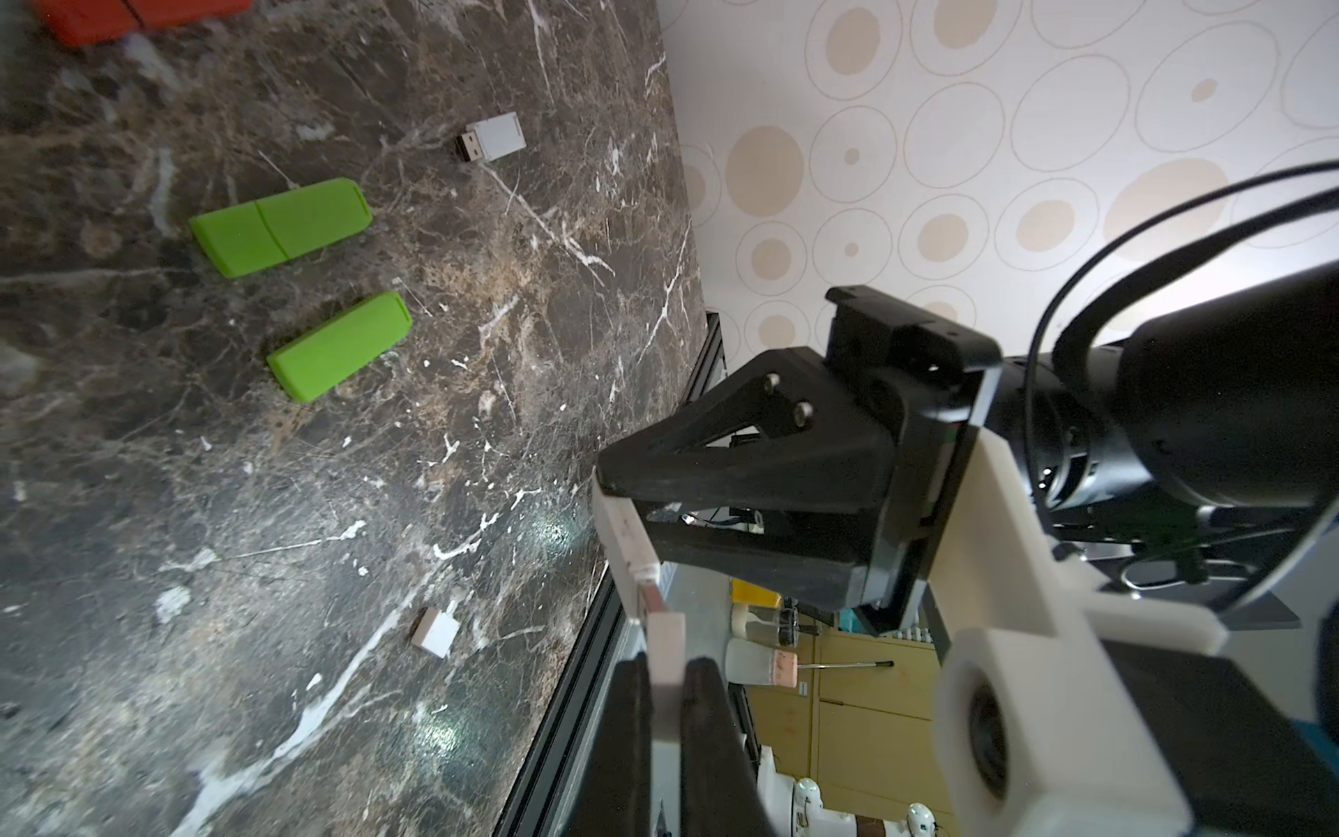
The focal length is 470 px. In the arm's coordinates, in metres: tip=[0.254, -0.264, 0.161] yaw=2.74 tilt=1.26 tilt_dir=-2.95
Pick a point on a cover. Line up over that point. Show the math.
Cover: at (667, 647)
Going straight down, the gripper lands at: (663, 683)
Offset right in the image ≈ -0.004 m
Offset up in the image ≈ 0.008 m
Image right, in the arm's axes = (cos(yaw), sin(yaw)) = (cos(2.74), sin(2.74)) = (-0.920, 0.391)
Image up, in the arm's axes = (-sin(yaw), cos(yaw)) = (-0.391, -0.920)
Move = offset right × image right + offset up × image up = -0.004 × (-0.920, 0.391) + 0.008 × (-0.391, -0.920) = (0.001, -0.009) m
Target = tip + move = (0.254, -0.264) + (0.001, -0.009) = (0.255, -0.273) m
Distance to move = √(0.001² + (-0.009)²) = 0.009 m
Already lined up (within 0.02 m)? 0.009 < 0.02, so yes
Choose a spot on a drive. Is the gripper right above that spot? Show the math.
Drive: at (625, 538)
Going straight down, the gripper lands at: (663, 683)
Offset right in the image ≈ 0.024 m (measured parallel to the ground, though from here the point appears left of the landing spot)
Offset up in the image ≈ 0.023 m
Image right, in the arm's axes = (cos(yaw), sin(yaw)) = (cos(2.74), sin(2.74)) = (-0.920, 0.391)
Image up, in the arm's axes = (-sin(yaw), cos(yaw)) = (-0.391, -0.920)
Move = offset right × image right + offset up × image up = 0.024 × (-0.920, 0.391) + 0.023 × (-0.391, -0.920) = (-0.031, -0.012) m
Target = tip + move = (0.254, -0.264) + (-0.031, -0.012) = (0.223, -0.276) m
Distance to move = √((-0.031)² + (-0.012)²) = 0.033 m
Lined up (within 0.02 m)? 0.033 ≥ 0.02, so no
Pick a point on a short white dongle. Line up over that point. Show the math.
Short white dongle: at (493, 137)
Going straight down, the gripper lands at: (663, 683)
Offset right in the image ≈ 0.102 m (measured parallel to the ground, though from here the point appears left of the landing spot)
Offset up in the image ≈ 0.212 m
Image right, in the arm's axes = (cos(yaw), sin(yaw)) = (cos(2.74), sin(2.74)) = (-0.920, 0.391)
Image up, in the arm's axes = (-sin(yaw), cos(yaw)) = (-0.391, -0.920)
Move = offset right × image right + offset up × image up = 0.102 × (-0.920, 0.391) + 0.212 × (-0.391, -0.920) = (-0.177, -0.155) m
Target = tip + move = (0.254, -0.264) + (-0.177, -0.155) = (0.077, -0.419) m
Distance to move = √((-0.177)² + (-0.155)²) = 0.235 m
Already lined up (within 0.02 m)? 0.235 ≥ 0.02, so no
